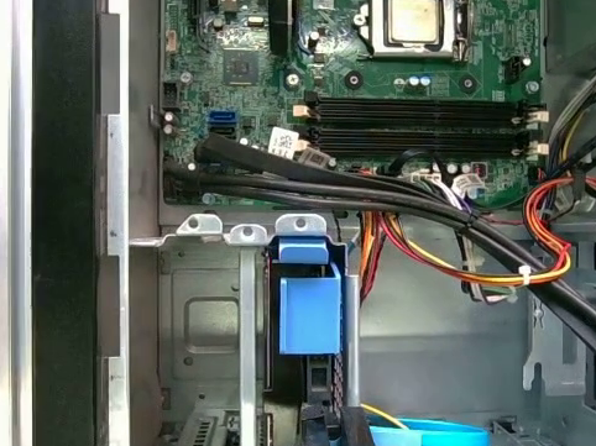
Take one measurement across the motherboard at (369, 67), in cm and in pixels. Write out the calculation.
Physical size ≈ 24.4 cm
Edge pixels: (163, 67), (539, 67)
Size in pixels = 539 − 163 = 376 px
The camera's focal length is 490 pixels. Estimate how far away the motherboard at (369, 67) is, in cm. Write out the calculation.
Depth = focal length × physical size / size in pixels = 490 × 24.4 / 376 = 31.8 cm
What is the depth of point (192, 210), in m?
0.308
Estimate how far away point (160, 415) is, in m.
0.287
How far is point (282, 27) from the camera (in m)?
0.249
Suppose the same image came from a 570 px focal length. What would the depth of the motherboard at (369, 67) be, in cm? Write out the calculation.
Depth = focal length × physical size / size in pixels = 570 × 24.4 / 376 = 37.0 cm
